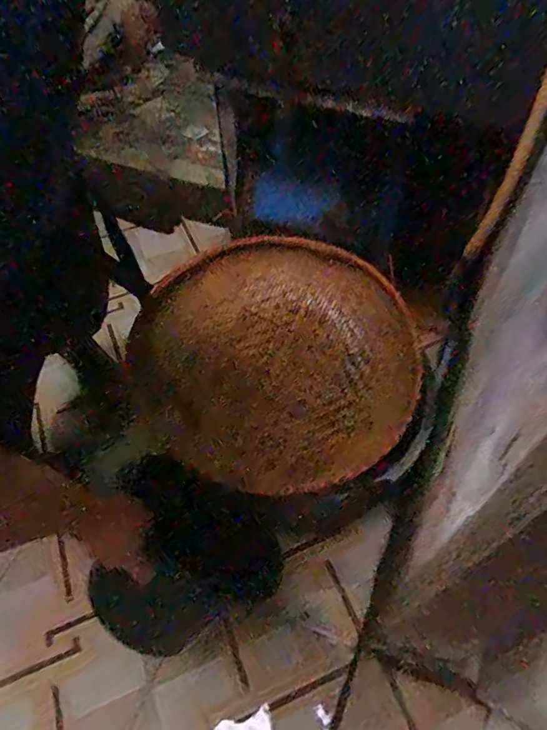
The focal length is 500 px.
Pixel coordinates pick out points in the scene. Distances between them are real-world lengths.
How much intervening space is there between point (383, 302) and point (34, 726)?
103.9 cm

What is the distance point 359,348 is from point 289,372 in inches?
6.25

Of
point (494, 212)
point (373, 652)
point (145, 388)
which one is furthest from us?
point (145, 388)

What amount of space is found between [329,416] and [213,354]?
0.288 metres

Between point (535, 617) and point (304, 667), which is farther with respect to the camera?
point (304, 667)

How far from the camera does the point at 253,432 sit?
105.6 cm

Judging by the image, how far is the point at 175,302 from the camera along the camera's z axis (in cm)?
111.0

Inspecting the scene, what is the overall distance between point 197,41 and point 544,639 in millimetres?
1111

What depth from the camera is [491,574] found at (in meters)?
0.804

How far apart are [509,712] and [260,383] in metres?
0.712

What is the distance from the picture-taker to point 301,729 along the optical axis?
911 mm

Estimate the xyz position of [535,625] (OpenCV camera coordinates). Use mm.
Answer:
(398, 396, 763)

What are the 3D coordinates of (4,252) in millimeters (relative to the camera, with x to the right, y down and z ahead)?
(-493, -207, 920)

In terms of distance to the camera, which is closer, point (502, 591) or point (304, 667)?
point (502, 591)

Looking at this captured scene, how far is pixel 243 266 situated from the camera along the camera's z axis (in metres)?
1.133

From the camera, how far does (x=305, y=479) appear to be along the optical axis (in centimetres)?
100.8

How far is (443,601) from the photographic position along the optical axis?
2.852 feet

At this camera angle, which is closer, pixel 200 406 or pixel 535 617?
pixel 535 617

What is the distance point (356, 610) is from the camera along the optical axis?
0.972 m

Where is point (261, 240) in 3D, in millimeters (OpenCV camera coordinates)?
(-27, -278, 1126)

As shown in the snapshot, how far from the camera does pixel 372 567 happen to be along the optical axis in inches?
37.75

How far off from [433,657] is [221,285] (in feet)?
2.729

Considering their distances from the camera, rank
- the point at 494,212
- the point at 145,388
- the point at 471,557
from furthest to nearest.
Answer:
the point at 145,388, the point at 471,557, the point at 494,212
